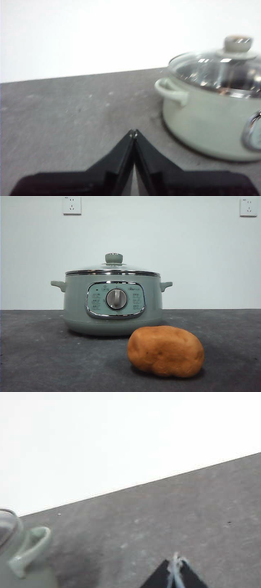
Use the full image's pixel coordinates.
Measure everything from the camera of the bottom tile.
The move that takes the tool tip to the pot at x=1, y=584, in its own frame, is 18.7 cm to the left, 13.4 cm down and 19.0 cm forward.
